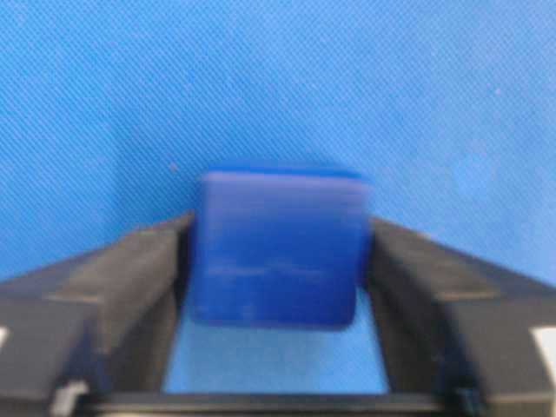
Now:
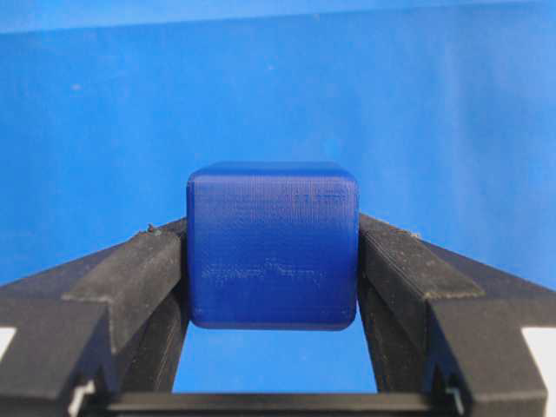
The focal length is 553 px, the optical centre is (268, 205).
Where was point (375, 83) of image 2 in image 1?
out of view
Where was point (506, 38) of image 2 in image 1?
out of view
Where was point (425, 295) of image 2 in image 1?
on the gripper
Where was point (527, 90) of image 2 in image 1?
out of view
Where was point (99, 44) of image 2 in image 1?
out of view
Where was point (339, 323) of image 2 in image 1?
moved
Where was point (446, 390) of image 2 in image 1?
on the gripper
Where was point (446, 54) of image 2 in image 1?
out of view
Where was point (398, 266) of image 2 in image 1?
on the gripper
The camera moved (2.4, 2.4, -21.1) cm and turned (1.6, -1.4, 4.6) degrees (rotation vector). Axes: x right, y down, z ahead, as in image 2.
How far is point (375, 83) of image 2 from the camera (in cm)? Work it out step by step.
In image 1: out of view, so can't triangulate
Depth ≈ 37.6 cm
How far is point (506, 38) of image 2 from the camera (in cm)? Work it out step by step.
In image 1: out of view, so can't triangulate
Depth ≈ 37.0 cm
